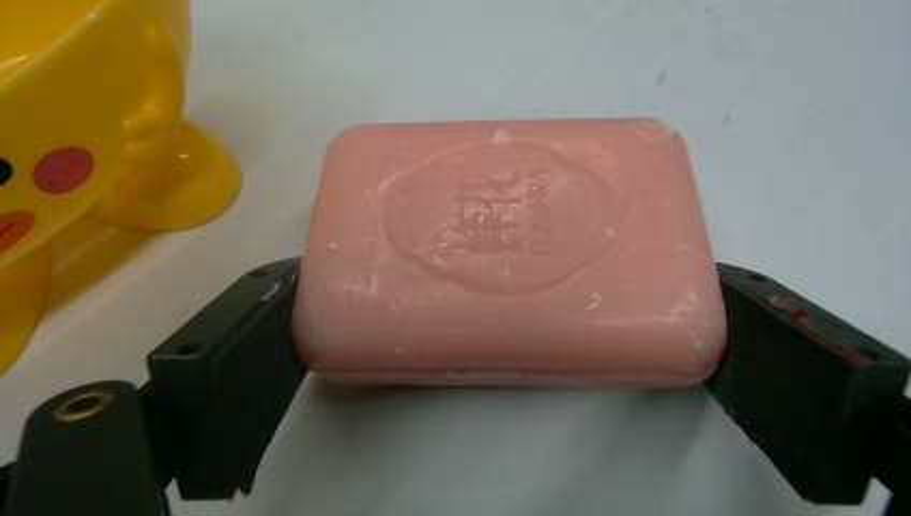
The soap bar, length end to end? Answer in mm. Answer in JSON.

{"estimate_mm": 70}

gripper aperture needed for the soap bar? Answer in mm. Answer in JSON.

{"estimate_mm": 49}

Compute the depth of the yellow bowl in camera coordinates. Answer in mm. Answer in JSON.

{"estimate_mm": 81}

